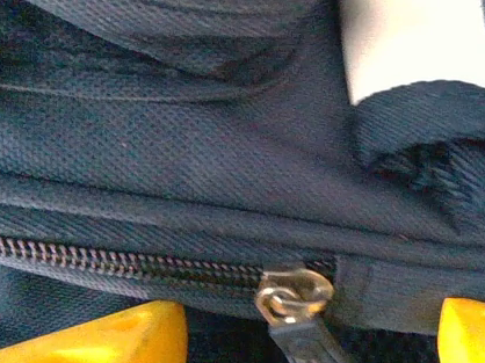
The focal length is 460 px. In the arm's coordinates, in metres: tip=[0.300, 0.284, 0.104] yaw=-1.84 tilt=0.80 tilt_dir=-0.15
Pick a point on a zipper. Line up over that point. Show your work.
Zipper: pixel (88, 261)
Where the gripper would land: (313, 323)
Error right in the image ≈ -0.035 m
Error up in the image ≈ 0.011 m
Image right, in the arm's axes = (cos(yaw), sin(yaw)) = (cos(-1.84), sin(-1.84)) = (-0.266, -0.964)
Image up, in the arm's axes = (-sin(yaw), cos(yaw)) = (0.964, -0.266)
Move = error right × image right + error up × image up = -0.035 × (-0.266, -0.964) + 0.011 × (0.964, -0.266) = (0.020, 0.031) m
Target = tip + move = (0.300, 0.284) + (0.020, 0.031) = (0.320, 0.315) m
Distance to move = √(0.020² + 0.031²) = 0.037 m
Lined up to begin with (within 0.02 m)? 0.037 ≥ 0.02, so no
